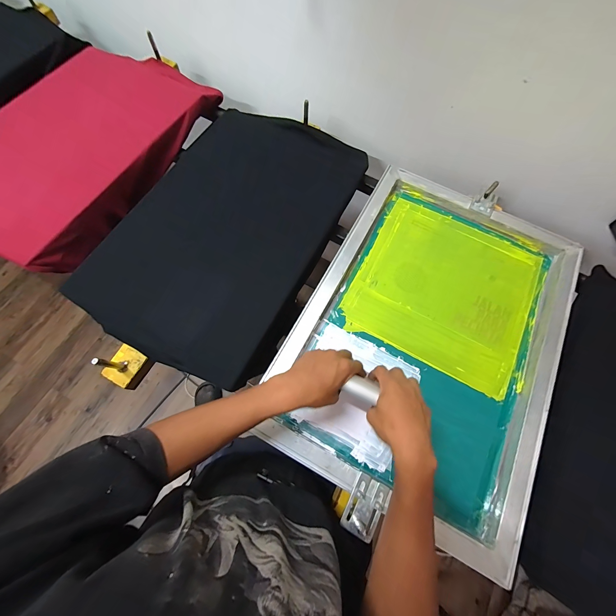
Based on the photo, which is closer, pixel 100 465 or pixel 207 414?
pixel 100 465

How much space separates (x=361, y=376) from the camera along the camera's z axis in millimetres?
458

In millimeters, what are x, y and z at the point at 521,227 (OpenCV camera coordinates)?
(483, -181, 624)

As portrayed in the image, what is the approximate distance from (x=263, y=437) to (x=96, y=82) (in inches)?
45.77

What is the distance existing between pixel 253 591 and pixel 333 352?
262mm

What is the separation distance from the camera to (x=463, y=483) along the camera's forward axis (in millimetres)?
457

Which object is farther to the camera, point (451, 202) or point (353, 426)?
point (451, 202)

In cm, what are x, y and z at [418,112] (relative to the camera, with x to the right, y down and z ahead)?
(29.1, -51.5, 72.5)

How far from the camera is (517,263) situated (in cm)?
61.2

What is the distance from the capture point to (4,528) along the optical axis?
201 mm

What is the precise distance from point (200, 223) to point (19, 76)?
737 mm

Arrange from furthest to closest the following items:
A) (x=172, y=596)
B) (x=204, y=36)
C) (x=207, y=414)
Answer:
1. (x=204, y=36)
2. (x=207, y=414)
3. (x=172, y=596)

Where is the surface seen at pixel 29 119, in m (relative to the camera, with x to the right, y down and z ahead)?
(-0.749, -0.507, 0.742)

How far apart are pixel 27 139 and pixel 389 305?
1002mm

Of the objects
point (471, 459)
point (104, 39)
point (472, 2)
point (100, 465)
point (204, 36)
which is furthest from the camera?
point (104, 39)

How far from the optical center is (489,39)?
59.1cm

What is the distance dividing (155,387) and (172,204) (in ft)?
3.347

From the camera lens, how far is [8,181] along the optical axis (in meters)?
0.643

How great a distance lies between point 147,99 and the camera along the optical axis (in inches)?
37.68

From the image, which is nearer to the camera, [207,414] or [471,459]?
[207,414]

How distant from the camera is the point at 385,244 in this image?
2.048ft

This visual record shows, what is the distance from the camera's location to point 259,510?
31.8cm

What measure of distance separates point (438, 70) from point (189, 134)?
660 mm
